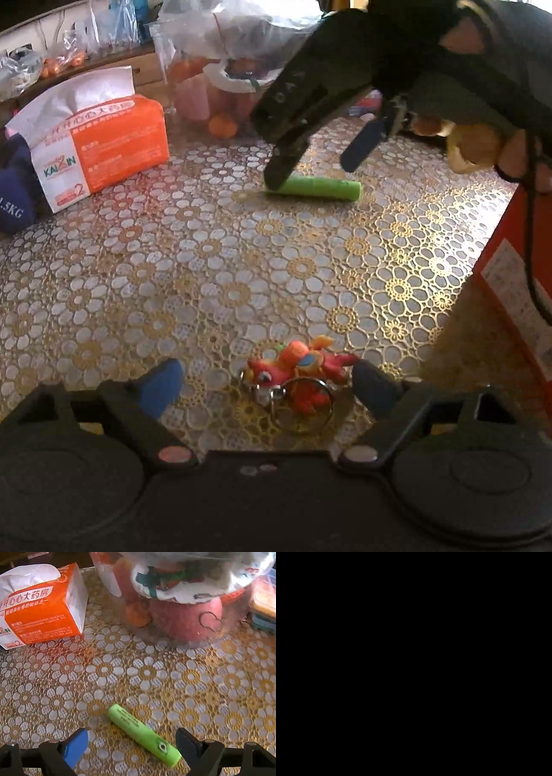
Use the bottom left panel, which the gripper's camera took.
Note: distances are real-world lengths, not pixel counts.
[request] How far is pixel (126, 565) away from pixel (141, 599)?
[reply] 1.6 in
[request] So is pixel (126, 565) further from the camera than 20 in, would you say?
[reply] No
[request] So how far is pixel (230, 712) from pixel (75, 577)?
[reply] 9.6 in
